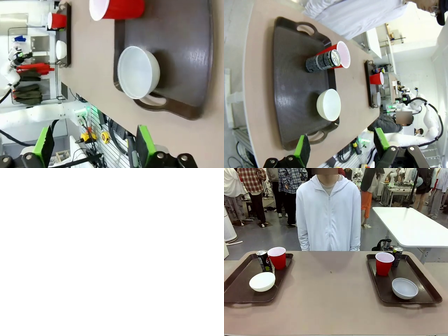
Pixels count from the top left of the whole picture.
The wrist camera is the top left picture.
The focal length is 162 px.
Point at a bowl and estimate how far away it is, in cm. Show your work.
Pixel: (139, 72)
Opposite edges: (138, 47), (138, 99)
Size in the image = 99 − 47 = 52 px
Actual size ≈ 11.2 cm
Distance = focal length × actual size / size in the image = 162 × 11.2 / 52 = 34.9 cm
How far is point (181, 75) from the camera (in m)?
0.28
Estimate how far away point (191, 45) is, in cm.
24.7
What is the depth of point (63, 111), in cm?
107.6
